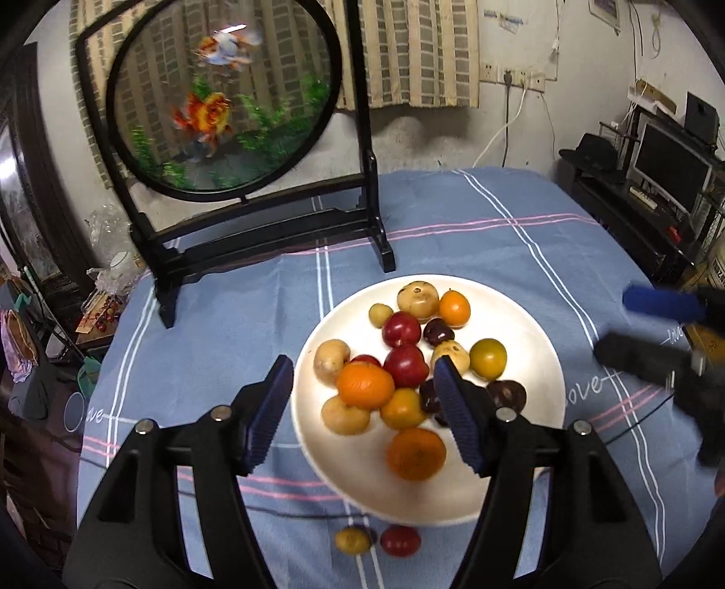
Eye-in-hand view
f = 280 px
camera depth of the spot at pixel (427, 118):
34.3 inches
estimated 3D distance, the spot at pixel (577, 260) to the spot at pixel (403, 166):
32.6 inches
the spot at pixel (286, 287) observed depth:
14.4 inches
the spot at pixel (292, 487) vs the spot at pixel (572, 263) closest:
the spot at pixel (292, 487)
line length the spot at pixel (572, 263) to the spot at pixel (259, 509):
19.5 inches
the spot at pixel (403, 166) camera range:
40.0 inches
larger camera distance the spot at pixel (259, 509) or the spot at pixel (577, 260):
the spot at pixel (577, 260)
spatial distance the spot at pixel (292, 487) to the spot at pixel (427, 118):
42.9 inches
